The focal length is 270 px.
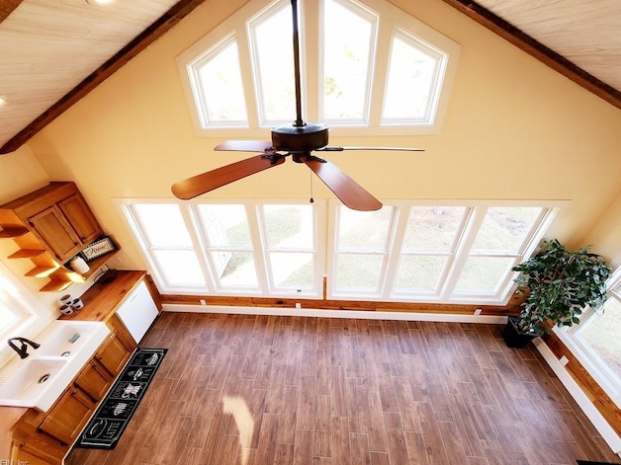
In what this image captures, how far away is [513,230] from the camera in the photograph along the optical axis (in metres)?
3.59

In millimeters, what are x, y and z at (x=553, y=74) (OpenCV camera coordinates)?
(2187, -1425, 2415)

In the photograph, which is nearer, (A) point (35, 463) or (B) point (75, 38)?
(B) point (75, 38)

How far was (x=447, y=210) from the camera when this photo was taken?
3.53m

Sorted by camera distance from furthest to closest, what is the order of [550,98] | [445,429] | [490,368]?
[490,368] → [445,429] → [550,98]

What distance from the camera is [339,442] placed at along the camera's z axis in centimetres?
302

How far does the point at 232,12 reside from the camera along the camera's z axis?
2.40 meters

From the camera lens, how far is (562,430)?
10.1ft

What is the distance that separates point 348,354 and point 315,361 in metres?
0.49

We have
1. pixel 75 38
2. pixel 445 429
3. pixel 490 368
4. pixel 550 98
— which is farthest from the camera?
pixel 490 368

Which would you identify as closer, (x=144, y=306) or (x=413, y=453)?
(x=413, y=453)

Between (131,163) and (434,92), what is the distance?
3.47 meters

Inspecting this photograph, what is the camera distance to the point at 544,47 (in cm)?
217

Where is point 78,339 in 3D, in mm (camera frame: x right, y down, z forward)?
(-2894, 1334, 3322)

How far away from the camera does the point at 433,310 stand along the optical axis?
429cm

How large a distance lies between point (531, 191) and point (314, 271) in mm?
2879

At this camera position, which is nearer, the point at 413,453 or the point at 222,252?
the point at 413,453

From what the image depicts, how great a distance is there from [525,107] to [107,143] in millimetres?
4446

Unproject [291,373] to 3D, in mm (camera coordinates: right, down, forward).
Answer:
(-268, 1953, 3689)

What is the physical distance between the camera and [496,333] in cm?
414

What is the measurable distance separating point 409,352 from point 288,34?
4.25 meters

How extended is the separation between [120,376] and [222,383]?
1441mm

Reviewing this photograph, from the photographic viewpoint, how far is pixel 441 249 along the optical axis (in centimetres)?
384
